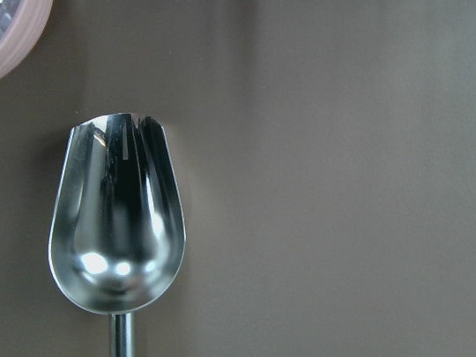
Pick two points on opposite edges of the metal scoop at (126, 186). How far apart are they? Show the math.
Real size ≈ 14.7 cm
Endpoints: (103, 313), (140, 116)
Apparent size = √((140 − 103)² + (313 − 116)²) = 200 px
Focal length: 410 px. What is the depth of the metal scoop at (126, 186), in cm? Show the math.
Distance = focal length × real size / apparent size = 410 × 14.7 / 200 = 30.1 cm
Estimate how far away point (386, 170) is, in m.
0.35
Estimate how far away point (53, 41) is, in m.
0.33
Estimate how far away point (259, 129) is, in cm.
33.9
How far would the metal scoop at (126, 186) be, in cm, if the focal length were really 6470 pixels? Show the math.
Distance = focal length × real size / apparent size = 6470 × 14.7 / 200 = 475.5 cm
